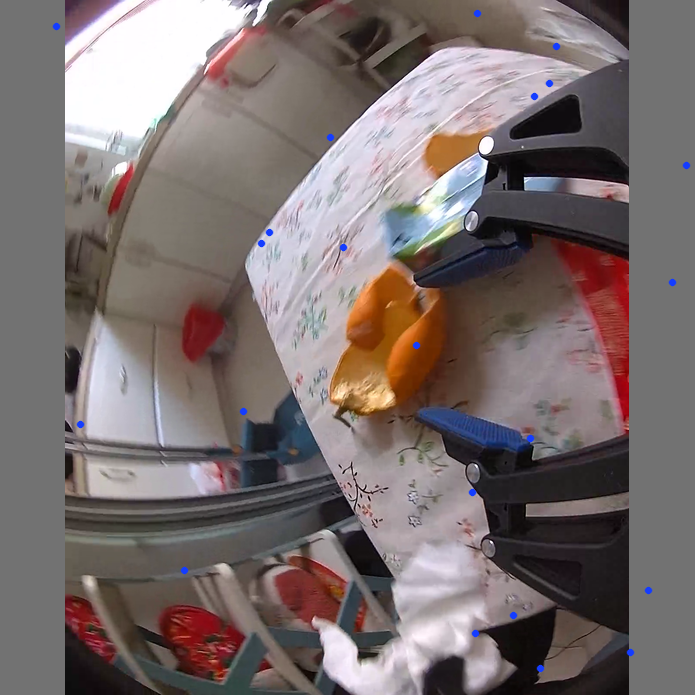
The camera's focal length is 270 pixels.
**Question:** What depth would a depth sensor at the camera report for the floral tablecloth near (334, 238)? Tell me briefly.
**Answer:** 10.1 in.

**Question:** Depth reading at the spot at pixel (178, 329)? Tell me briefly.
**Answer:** About 48.7 in.

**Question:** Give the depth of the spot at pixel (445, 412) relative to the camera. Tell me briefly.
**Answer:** Maybe 4.1 in.

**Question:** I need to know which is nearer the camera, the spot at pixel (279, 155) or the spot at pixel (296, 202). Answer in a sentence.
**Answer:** It looks like the spot at pixel (296, 202) is nearer.

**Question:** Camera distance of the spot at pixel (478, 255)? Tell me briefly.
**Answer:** Around 2.9 in.

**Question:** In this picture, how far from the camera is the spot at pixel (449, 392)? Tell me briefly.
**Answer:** Close to 6.2 in.

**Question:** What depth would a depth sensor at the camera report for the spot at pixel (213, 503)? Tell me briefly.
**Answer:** About 14.7 in.

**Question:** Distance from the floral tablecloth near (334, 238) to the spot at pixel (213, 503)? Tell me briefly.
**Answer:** Straight line: 18.6 in.

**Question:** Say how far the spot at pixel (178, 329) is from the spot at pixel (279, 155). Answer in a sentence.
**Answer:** I'd say 40.6 in.

